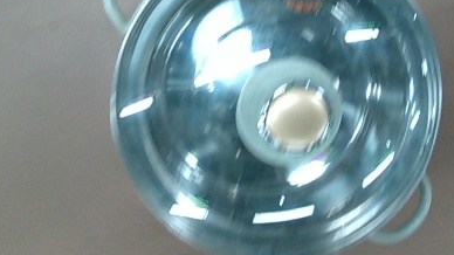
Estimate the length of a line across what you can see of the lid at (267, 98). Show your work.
Actual size ≈ 24.1 cm
Opposite edges: (112, 98), (440, 98)
Size in pixels = 440 - 112 = 328 px
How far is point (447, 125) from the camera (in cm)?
49.1
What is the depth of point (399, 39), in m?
0.338
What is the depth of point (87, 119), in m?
0.445
